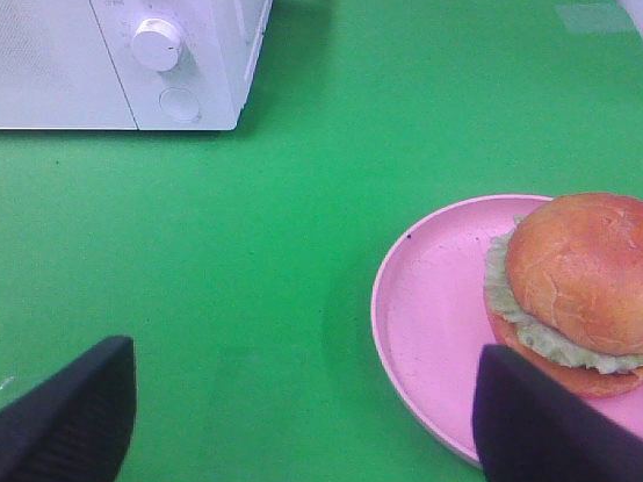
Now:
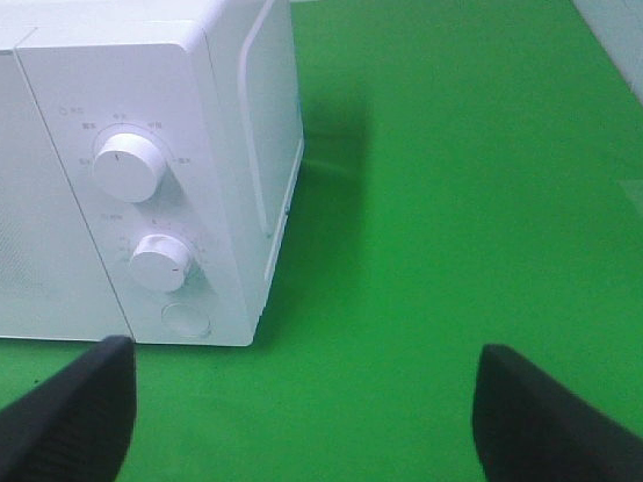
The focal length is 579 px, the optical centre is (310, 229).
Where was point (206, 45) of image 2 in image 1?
out of view
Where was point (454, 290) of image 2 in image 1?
[404, 91]
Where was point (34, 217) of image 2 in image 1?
[50, 3]
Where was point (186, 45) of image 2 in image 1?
out of view
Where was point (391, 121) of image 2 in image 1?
out of view
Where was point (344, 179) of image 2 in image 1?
[314, 7]
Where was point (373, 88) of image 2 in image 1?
out of view
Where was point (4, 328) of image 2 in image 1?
[25, 118]
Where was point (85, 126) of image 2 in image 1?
out of view
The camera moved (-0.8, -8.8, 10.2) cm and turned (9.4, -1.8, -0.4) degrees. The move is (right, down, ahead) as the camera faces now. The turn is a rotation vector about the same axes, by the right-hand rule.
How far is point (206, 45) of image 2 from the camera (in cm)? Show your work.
Match in image 1: out of view, so can't triangulate
Estimated depth ≈ 31.6 cm
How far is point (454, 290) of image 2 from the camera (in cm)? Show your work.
Match in image 1: (404, 91)
Lens distortion: small
Corrected for the turn = (404, 91) rotated by (-9.4, 1.8, 0.4) degrees = (421, 189)
Disparity in y = 189 - 290 = -101 px
Pixels from centre = 189 - 229 = -40 px
Depth = (focal length · move down - pixels from centre · move ahead) / disparity = (579 · (-8.8) - (-40) · 10.2) / (-101) = (-5095.2 - (-408)) / (-101) = -4687.2 / (-101) = 46.4 cm
